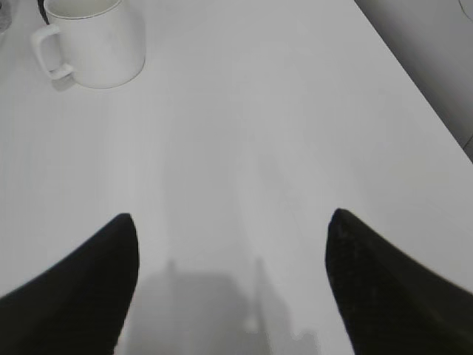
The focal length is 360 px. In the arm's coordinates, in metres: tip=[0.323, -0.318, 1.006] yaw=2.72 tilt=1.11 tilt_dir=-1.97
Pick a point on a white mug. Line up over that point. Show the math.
White mug: pixel (92, 40)
Where the gripper would land: (243, 352)
Error right in the image ≈ -0.138 m
Error up in the image ≈ 0.267 m
Image right, in the arm's axes = (cos(yaw), sin(yaw)) = (cos(2.72), sin(2.72)) = (-0.912, 0.409)
Image up, in the arm's axes = (-sin(yaw), cos(yaw)) = (-0.409, -0.912)
Move = error right × image right + error up × image up = -0.138 × (-0.912, 0.409) + 0.267 × (-0.409, -0.912) = (0.017, -0.300) m
Goal = tip + move = (0.323, -0.318) + (0.017, -0.300) = (0.340, -0.618) m
Distance to move = √(0.017² + (-0.300)²) = 0.300 m
Already lined up (within 0.02 m)? 0.300 ≥ 0.02, so no
